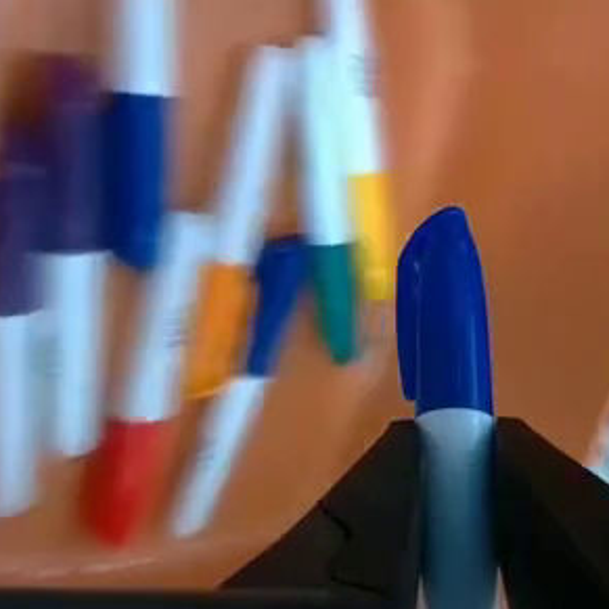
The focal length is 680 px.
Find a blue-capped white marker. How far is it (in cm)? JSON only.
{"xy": [158, 91], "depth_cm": 14.1}
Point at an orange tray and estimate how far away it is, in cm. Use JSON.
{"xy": [570, 53], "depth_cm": 16.8}
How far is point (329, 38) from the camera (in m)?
0.163
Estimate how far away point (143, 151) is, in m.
0.141
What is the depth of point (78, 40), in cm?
13.6
